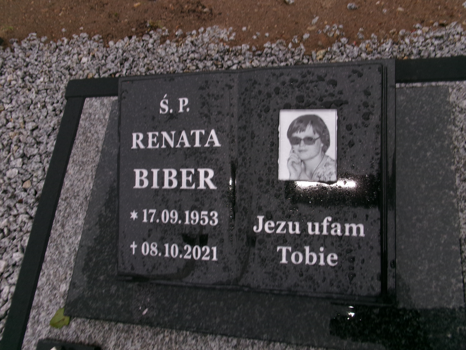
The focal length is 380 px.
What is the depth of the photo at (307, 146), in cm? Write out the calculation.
Endpoints: (308, 109), (308, 181)
Physical span ≈ 10.5 cm
Span in the image = 181 - 109 = 72 px
Depth = focal length · physical span / span in the image = 380 · 10.5 / 72 = 55.4 cm
